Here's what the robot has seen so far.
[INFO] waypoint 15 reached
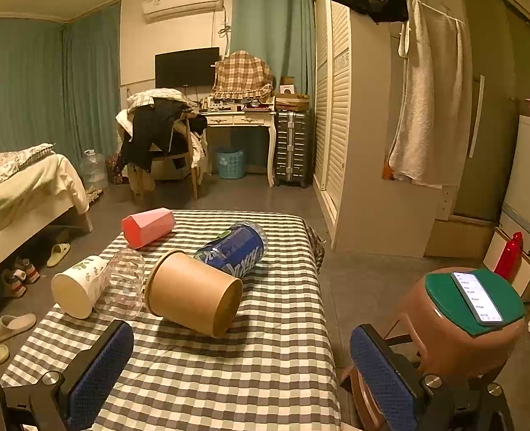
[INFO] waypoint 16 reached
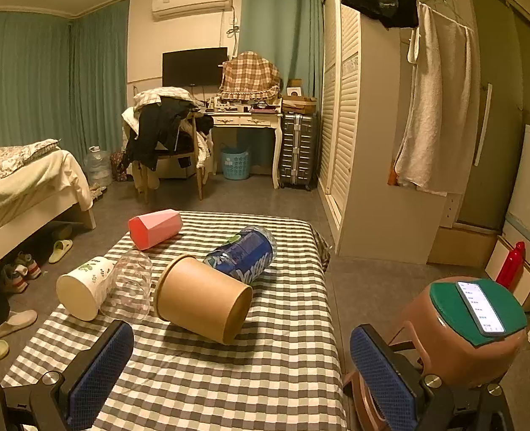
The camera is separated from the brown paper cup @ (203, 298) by 245 mm.
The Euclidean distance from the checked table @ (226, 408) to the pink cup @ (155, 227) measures 331 mm.
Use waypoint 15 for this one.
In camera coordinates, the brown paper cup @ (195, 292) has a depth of 248 mm.
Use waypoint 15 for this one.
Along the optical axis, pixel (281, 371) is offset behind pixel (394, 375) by 162 mm.
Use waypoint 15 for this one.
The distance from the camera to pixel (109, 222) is 1687 mm.
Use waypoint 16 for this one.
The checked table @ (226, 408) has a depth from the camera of 190 mm.
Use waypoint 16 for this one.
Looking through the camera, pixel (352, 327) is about 931 mm away.
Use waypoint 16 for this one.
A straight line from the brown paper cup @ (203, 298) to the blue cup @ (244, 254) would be 106 mm long.
